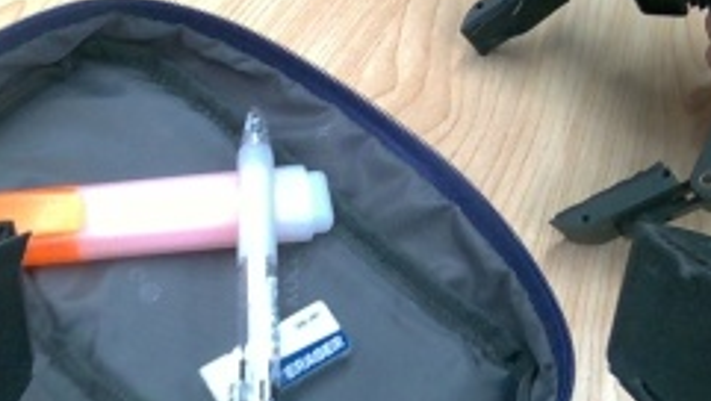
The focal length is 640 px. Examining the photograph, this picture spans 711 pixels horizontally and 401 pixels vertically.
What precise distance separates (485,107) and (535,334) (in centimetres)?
11.7

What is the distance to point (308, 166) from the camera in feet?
0.750

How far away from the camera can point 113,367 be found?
7.25 inches

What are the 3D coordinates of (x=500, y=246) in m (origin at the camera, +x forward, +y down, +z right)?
(0.204, 0.015, 0.044)

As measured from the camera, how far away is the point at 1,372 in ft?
0.272

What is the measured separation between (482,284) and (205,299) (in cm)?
8.9

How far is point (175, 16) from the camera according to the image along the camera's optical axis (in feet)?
0.725

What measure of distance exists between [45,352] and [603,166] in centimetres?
22.0

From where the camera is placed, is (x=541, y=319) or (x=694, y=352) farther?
(x=541, y=319)

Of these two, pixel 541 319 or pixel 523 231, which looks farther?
pixel 523 231

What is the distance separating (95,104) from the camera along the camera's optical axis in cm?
22.6

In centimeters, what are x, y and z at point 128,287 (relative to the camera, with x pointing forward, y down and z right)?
(19.8, 2.8, -7.3)

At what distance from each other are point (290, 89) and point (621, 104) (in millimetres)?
149

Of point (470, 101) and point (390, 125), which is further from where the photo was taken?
point (470, 101)

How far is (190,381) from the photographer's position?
0.611ft

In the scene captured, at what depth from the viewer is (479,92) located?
11.15 inches

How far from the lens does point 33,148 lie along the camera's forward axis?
0.217 m

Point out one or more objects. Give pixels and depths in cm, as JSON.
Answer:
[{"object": "open pencil case", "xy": [479, 349], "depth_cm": 20.6}]
